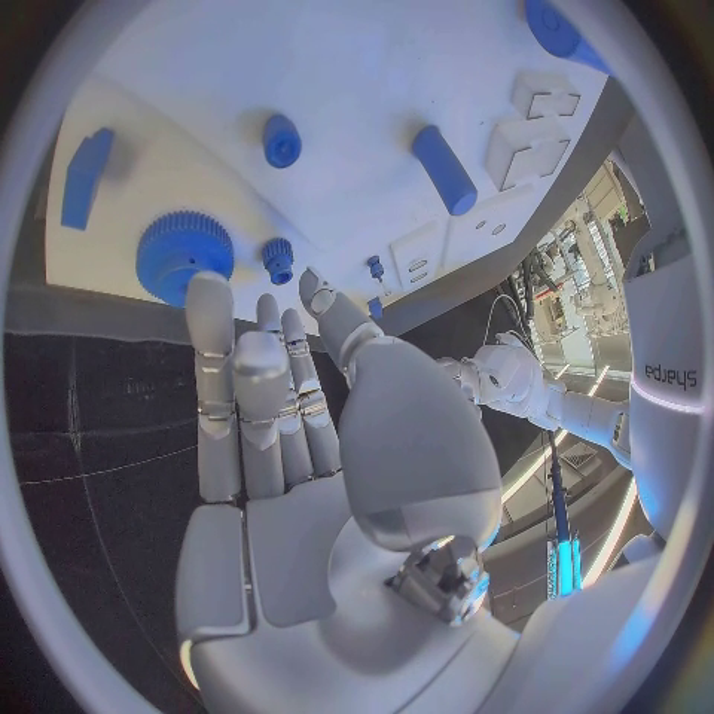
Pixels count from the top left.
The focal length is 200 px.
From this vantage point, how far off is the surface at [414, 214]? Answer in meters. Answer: The surface at [414, 214] sits about 0.151m away.
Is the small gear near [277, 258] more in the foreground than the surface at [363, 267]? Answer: Yes.
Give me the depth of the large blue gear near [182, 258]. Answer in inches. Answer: Looks like 3.2in.
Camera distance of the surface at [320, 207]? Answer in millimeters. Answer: The camera is 107mm from the surface at [320, 207].
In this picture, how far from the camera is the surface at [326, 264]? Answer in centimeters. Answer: I'd estimate 17.8cm.
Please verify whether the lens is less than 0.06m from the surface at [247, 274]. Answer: No.
